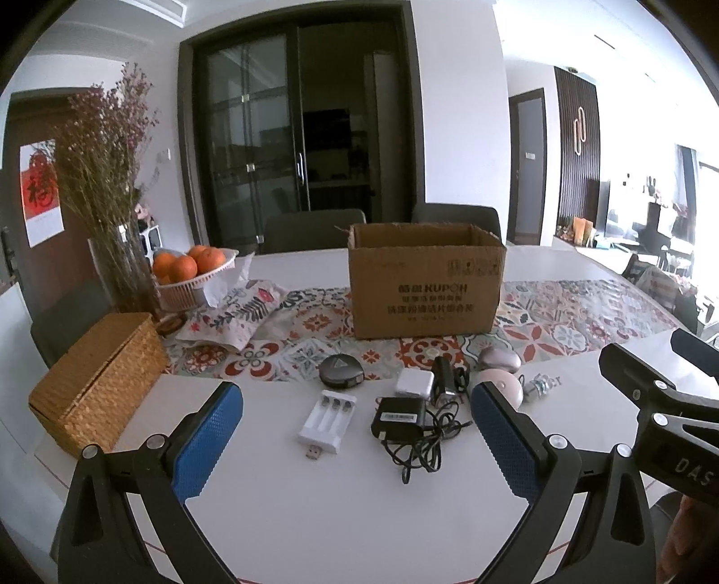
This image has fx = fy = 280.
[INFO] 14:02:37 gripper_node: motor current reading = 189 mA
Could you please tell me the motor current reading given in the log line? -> 189 mA
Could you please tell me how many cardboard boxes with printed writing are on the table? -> There is one cardboard box with printed writing on the table.
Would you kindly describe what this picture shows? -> A gripper with blue-padded jaws reaches over a white dining table holding chargers, cables and other small items, with a box, a woven basket, fruit and dried flowers around them in a home.
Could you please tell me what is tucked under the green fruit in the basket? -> The fruit is orange, not green.
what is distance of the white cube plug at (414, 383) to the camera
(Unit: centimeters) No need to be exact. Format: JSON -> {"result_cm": 31}
